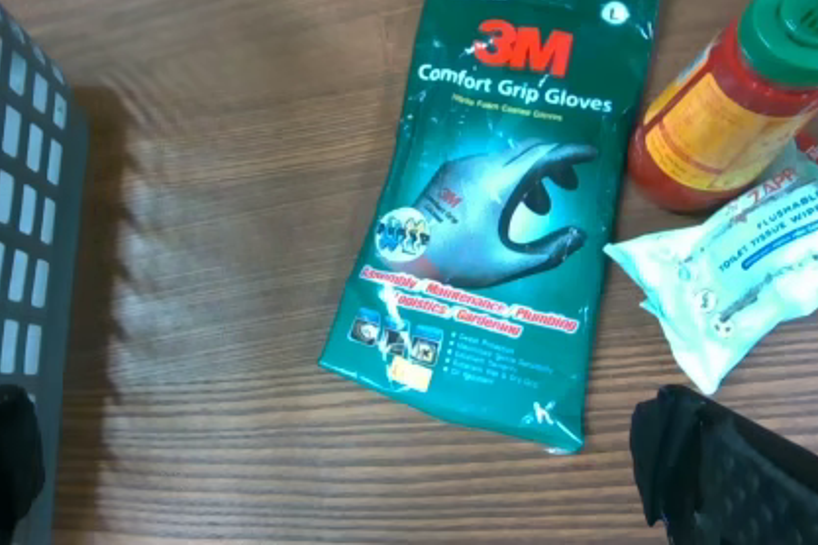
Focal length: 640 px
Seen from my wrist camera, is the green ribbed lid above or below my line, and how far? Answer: up by 0.029 metres
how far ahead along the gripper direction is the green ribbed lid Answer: roughly 0.145 metres
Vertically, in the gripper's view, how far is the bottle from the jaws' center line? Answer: up by 0.012 metres
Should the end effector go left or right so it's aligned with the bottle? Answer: right
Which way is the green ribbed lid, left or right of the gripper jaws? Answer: right
